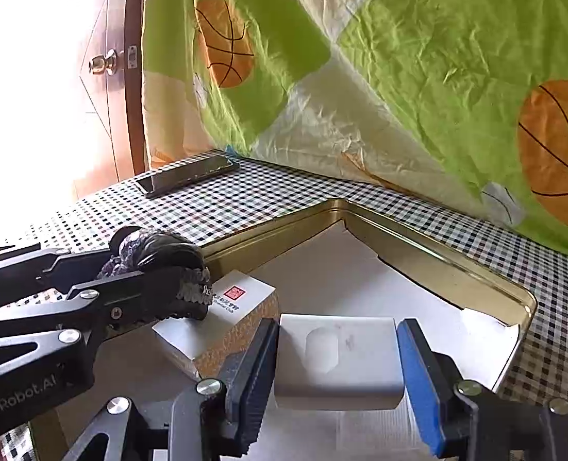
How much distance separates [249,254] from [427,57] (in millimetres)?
276

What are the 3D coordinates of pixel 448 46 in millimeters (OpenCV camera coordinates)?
(164, -200, 262)

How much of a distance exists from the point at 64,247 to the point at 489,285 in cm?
42.4

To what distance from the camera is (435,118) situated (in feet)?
1.03

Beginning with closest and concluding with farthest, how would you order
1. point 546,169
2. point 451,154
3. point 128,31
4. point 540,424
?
point 540,424, point 546,169, point 451,154, point 128,31

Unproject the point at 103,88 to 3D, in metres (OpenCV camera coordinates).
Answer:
(-0.480, -0.362, 0.661)

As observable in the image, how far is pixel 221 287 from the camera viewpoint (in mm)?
207

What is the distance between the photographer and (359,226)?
0.28m

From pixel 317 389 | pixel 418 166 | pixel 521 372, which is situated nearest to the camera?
pixel 317 389

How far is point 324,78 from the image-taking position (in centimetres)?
38.9

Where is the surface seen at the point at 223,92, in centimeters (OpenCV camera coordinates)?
(-10.1, -21.7, 46.5)

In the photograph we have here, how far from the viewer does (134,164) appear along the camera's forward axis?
0.69 m

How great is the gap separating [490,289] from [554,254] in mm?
205

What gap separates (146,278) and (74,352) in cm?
5.6

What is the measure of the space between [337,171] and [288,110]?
0.11 meters

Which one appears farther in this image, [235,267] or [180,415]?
[235,267]

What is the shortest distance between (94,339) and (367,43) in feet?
1.25

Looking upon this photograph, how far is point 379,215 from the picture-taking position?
26.2cm

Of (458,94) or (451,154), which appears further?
(451,154)

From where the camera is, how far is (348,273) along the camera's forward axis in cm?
25.5

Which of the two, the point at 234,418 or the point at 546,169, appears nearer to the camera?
the point at 234,418

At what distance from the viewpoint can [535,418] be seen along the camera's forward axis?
0.05 metres

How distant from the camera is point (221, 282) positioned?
0.21 meters
